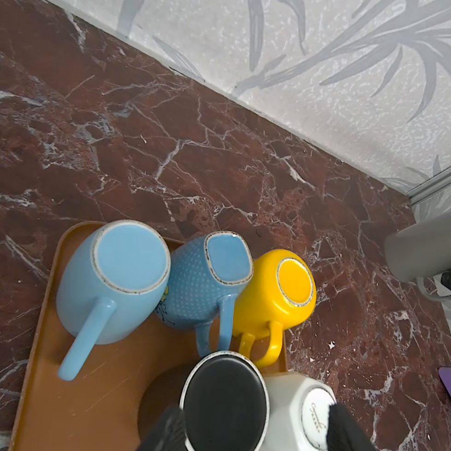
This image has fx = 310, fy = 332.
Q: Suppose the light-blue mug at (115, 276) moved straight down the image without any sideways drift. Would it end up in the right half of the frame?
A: no
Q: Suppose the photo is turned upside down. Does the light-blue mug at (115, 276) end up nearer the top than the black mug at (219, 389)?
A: no
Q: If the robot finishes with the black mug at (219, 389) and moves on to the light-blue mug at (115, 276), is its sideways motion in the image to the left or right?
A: left
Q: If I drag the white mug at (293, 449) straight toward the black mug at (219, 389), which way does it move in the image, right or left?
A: left
